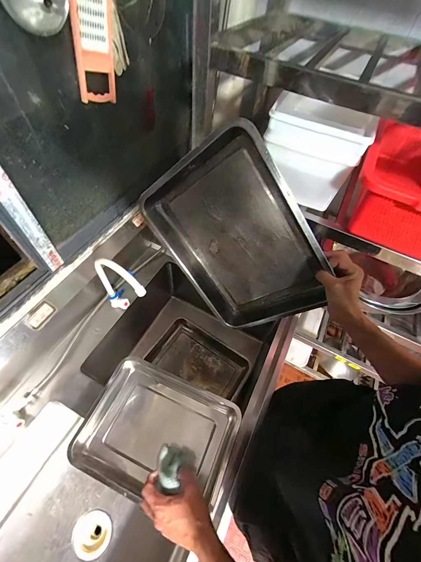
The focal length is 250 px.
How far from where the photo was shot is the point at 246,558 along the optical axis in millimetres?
580

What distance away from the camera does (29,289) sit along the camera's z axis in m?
0.693

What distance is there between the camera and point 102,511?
31.35 inches

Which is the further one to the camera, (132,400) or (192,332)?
(192,332)

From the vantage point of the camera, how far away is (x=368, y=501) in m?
0.227

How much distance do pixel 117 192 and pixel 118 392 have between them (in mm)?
619

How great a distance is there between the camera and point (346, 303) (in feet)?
1.525

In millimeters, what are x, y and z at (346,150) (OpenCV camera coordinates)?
(296, -283, 537)

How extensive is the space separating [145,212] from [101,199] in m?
0.347

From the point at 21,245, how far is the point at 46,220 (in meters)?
0.098

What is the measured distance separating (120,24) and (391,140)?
0.882 meters

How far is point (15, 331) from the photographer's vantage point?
0.647 metres

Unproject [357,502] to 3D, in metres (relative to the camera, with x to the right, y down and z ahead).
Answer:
(0.136, 0.205, 0.228)

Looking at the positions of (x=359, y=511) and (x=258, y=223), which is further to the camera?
(x=258, y=223)

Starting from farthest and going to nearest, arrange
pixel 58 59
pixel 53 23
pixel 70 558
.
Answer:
pixel 70 558
pixel 58 59
pixel 53 23

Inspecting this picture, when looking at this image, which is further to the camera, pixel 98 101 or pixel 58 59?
pixel 98 101

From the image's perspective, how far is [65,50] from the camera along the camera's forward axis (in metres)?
0.520

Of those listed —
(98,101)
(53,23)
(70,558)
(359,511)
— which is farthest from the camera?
(70,558)

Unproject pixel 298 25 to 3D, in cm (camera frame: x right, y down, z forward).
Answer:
(26.4, -76.6, 74.0)

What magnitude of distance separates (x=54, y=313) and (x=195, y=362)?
1.846 feet

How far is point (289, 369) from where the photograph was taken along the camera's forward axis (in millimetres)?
1527

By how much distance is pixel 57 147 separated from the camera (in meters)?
0.601

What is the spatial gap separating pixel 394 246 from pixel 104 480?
0.864 meters
